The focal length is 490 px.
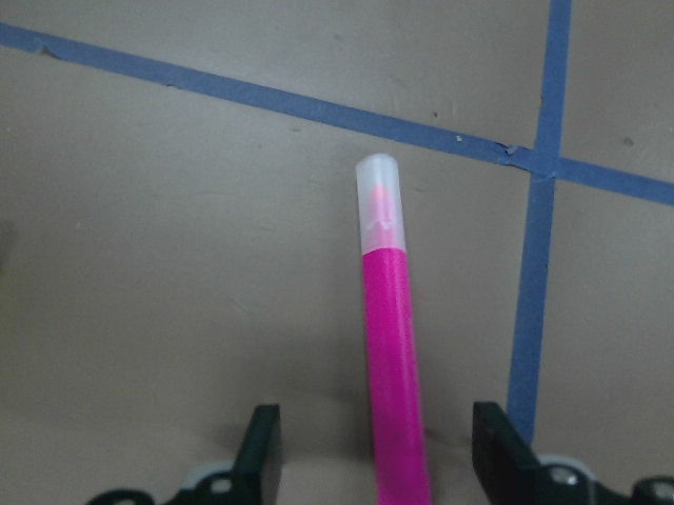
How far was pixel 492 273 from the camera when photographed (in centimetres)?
17.7

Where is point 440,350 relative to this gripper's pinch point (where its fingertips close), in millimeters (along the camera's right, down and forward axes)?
(23, -24, 7)

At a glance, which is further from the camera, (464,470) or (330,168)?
(330,168)

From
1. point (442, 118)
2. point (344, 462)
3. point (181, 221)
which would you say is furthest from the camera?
point (442, 118)

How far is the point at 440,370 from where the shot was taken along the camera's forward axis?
6.49 inches

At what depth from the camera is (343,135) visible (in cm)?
19.1

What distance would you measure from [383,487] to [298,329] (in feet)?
0.182

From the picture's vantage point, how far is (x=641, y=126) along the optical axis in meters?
0.201

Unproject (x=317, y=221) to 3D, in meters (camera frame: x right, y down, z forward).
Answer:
(-0.008, -0.011, 0.179)

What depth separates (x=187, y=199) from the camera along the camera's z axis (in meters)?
0.179

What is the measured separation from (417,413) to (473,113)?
0.120 metres

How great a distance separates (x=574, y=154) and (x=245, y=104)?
0.432ft

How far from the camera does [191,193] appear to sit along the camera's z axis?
0.180 meters

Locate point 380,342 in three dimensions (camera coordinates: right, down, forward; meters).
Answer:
(0.013, 0.029, 0.158)

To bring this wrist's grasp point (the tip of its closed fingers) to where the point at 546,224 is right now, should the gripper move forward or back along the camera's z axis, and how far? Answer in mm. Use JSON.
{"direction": "forward", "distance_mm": 24}

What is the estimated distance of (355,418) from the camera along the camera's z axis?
6.24 inches

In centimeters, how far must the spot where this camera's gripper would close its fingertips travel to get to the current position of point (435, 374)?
2.7

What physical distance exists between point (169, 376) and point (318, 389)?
0.160ft

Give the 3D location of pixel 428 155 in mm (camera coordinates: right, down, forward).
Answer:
(35, -38, 191)

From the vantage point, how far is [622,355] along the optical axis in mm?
170

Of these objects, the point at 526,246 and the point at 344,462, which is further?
the point at 526,246

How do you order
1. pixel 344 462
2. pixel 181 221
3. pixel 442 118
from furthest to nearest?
pixel 442 118 > pixel 181 221 > pixel 344 462

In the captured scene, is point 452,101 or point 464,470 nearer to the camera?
point 464,470

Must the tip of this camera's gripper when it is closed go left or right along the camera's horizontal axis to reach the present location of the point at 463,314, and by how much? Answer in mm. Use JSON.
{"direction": "right", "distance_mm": 32}

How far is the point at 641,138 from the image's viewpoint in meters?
0.199

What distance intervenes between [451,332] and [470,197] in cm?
5.3

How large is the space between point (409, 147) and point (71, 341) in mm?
138
